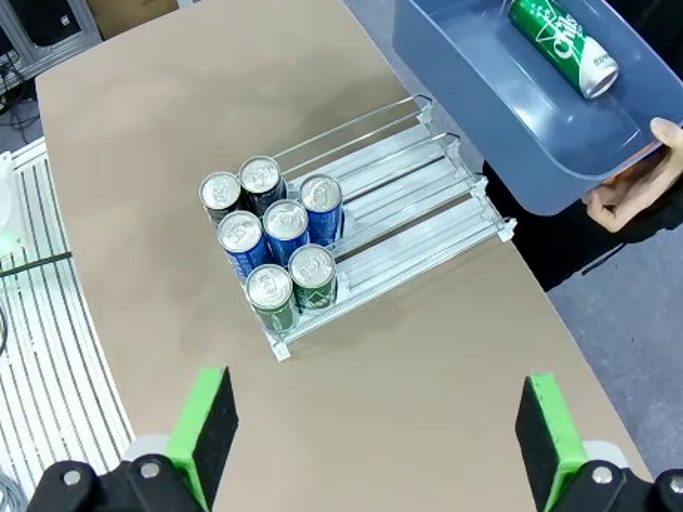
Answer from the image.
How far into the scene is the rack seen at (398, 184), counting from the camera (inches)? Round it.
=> 31 inches
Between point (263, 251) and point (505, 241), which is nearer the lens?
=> Point (263, 251)
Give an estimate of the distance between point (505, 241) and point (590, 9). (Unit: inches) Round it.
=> 14 inches
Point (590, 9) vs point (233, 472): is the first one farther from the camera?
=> No
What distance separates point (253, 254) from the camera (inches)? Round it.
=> 24 inches
